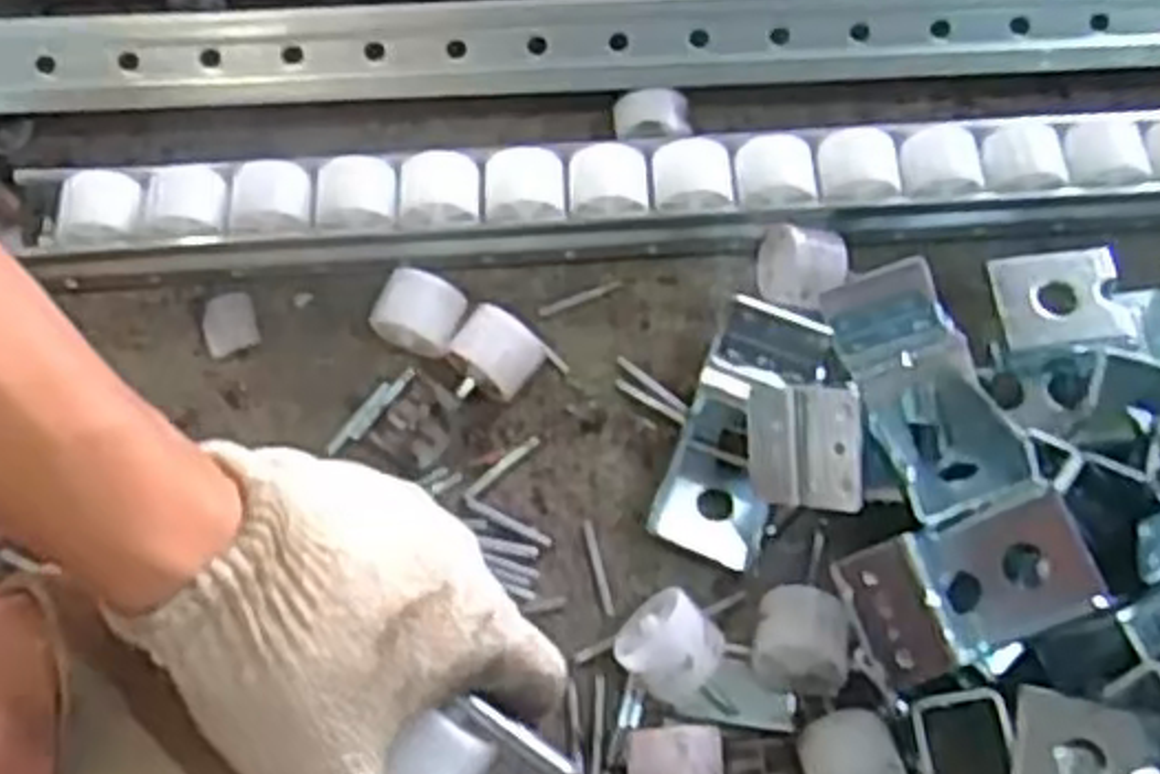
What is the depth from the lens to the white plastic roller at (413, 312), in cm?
54.1
